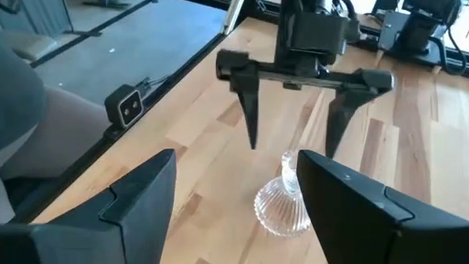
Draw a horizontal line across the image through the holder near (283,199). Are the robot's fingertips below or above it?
Above

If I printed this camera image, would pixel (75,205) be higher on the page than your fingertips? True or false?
False

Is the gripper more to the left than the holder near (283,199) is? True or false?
True

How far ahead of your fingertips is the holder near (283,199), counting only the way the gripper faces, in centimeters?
20.2

